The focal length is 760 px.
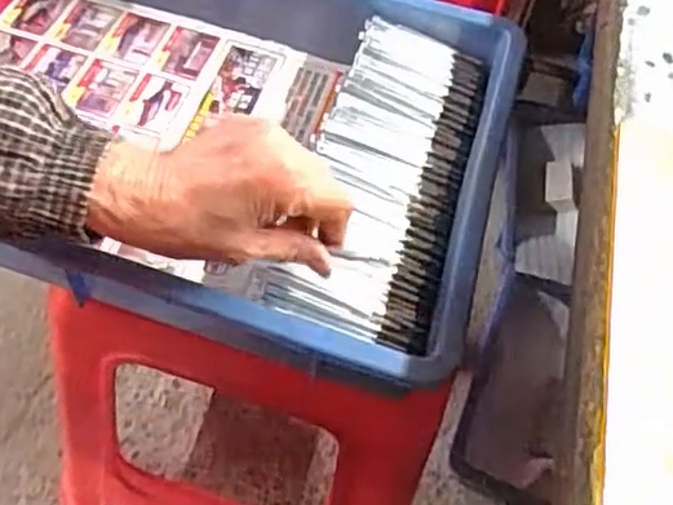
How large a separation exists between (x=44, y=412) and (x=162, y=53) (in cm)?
53.3

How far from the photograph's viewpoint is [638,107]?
38.6 cm

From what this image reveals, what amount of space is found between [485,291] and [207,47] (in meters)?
0.592

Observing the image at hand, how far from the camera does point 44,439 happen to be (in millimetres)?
908

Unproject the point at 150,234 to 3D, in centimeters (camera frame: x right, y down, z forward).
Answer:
(-8.6, -0.8, 34.5)

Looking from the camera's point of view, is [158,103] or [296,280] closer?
[296,280]

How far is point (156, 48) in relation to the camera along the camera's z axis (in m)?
0.586

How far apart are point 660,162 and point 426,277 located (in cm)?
14.6

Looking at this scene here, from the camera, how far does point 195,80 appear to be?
0.571 meters

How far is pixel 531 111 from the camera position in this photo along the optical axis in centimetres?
117.6

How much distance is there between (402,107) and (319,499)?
0.565 metres

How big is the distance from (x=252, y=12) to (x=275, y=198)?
295mm

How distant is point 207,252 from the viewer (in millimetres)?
359

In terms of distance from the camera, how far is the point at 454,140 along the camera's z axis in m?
0.514

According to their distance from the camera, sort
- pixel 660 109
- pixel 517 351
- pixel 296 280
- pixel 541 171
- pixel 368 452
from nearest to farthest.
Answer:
pixel 660 109 < pixel 296 280 < pixel 368 452 < pixel 517 351 < pixel 541 171

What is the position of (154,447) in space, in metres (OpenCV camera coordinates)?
(-0.217, 0.229, 0.912)

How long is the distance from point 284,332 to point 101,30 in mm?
336

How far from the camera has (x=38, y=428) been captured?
2.991 feet

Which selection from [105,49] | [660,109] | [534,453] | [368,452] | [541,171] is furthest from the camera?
[541,171]

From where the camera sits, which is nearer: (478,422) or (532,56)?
(478,422)

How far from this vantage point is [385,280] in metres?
0.447

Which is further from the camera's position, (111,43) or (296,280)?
(111,43)

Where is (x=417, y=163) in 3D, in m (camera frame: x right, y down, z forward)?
(0.053, -0.059, 0.492)
